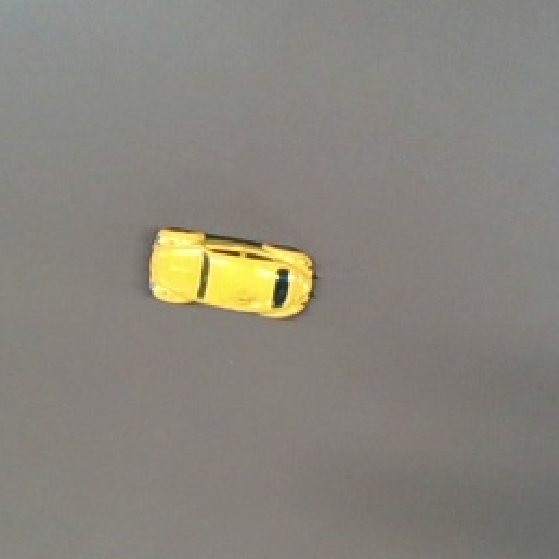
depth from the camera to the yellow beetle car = 532 mm
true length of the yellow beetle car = 107 mm
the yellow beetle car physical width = 47 mm
